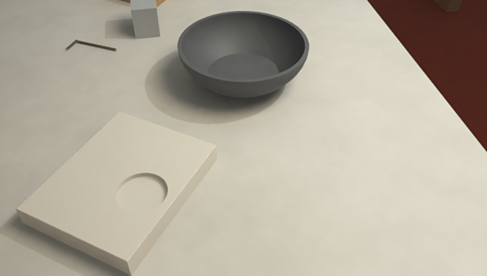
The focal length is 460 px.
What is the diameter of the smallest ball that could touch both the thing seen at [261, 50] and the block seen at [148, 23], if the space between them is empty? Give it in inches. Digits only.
2.5
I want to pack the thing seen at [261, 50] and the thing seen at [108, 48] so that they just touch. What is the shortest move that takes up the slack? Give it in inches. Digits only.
3.8
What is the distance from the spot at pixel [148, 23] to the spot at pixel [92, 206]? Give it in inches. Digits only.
10.9
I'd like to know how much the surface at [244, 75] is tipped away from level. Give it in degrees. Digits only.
0
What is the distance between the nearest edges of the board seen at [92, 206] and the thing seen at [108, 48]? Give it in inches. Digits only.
5.3
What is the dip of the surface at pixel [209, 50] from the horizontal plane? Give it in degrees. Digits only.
45
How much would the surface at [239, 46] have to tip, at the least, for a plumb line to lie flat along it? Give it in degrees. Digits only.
48
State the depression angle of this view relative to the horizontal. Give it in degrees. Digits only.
43
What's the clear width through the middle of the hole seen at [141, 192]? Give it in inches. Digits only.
1.6
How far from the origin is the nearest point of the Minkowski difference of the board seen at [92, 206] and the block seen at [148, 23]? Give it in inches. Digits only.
6.3
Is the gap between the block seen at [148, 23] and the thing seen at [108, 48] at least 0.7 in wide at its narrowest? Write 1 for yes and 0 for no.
1
